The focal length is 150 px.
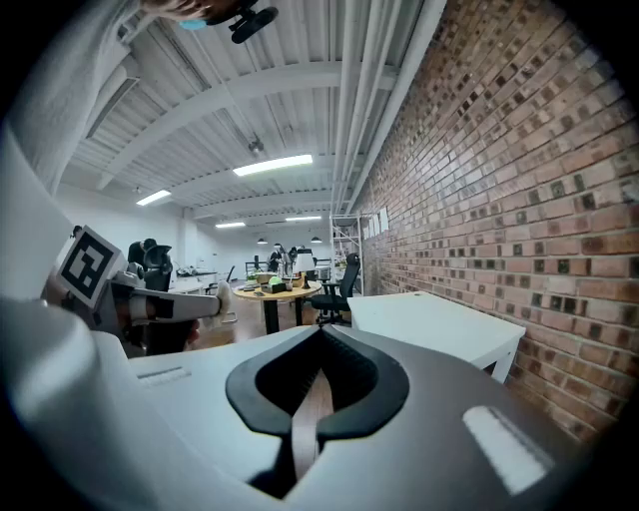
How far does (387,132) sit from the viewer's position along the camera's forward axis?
1.322m

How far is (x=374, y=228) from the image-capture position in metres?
2.207

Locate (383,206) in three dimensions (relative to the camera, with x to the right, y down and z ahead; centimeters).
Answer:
(78.9, -57.3, 178.9)

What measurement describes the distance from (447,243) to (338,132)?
1693mm

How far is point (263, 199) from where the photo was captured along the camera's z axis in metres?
4.165

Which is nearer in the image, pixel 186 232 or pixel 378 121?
pixel 378 121

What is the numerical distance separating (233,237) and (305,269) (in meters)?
4.249

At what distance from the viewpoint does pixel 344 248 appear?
383.0 centimetres

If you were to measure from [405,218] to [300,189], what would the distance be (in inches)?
133.34

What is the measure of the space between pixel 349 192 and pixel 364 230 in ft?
5.594

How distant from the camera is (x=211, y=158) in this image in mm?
2218

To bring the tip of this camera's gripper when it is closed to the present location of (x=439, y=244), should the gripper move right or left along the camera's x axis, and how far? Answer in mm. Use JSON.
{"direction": "right", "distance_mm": 782}

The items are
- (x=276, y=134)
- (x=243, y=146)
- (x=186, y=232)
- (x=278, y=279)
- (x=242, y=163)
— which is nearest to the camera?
(x=278, y=279)

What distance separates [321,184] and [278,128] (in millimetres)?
2066

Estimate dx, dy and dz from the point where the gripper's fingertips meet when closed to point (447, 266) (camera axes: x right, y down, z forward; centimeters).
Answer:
(78.3, 4.5, 65.9)

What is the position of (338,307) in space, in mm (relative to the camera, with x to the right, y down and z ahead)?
(230, 762, 1932)

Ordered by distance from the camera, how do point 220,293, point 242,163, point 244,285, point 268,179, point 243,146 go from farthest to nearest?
1. point 268,179
2. point 242,163
3. point 243,146
4. point 244,285
5. point 220,293

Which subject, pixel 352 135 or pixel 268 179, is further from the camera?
pixel 268 179

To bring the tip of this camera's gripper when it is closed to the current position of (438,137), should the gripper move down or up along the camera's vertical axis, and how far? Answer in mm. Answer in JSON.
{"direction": "up", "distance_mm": 771}

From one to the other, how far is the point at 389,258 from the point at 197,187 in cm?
419.8

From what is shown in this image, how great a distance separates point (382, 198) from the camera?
1.798 meters

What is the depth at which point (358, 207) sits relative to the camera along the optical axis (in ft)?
10.576

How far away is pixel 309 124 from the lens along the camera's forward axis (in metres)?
1.814

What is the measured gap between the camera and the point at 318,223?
4626 mm

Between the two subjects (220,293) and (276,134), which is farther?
(276,134)

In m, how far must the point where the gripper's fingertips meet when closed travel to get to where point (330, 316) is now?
2.193

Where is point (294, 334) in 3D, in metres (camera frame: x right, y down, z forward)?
(-0.018, 0.056, 0.091)
